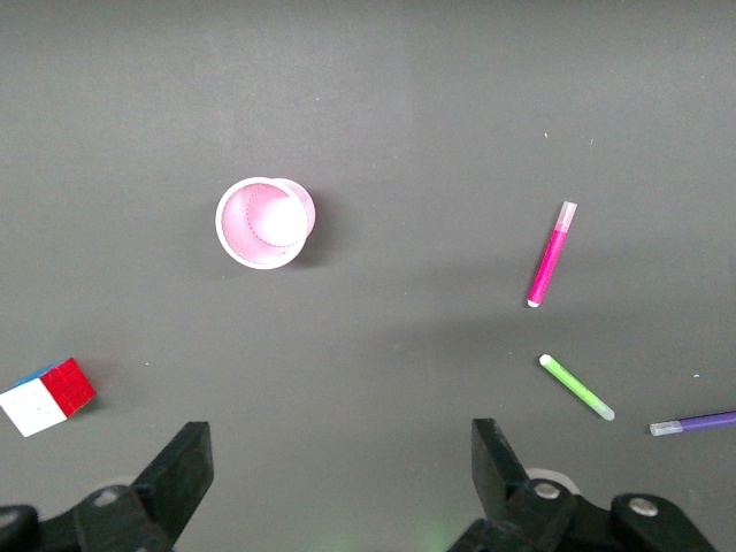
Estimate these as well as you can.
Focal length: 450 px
Operator: Distance from the jaw tips to the pink marker at (550, 255) along the approach axis?
Robot: I'd say 0.38 meters.
Operator: Looking at this frame, should the TCP go left to align with the pink marker at (550, 255)? True or false?
Robot: False.
Operator: With 0.5 meters more along my pointing direction, would I still be short of the pink cup at (267, 222)? True or false?
Robot: False.
Operator: Tell me how to nudge the arm so it's aiming right at the pink cup at (267, 222).
Robot: Move 0.11 meters to the left and 0.10 meters up to align with the pink cup at (267, 222).
